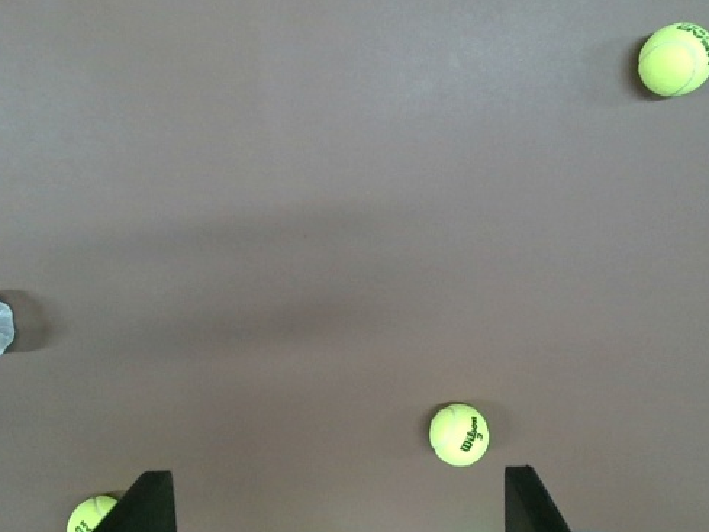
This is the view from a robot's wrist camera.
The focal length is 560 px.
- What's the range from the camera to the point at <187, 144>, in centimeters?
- 61.5 cm
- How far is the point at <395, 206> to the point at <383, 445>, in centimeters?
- 29.8 cm
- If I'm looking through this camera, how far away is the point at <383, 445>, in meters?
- 0.693 m
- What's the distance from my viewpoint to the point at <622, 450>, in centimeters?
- 67.2 cm
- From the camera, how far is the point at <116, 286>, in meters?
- 0.663 m
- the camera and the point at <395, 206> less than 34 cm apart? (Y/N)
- N
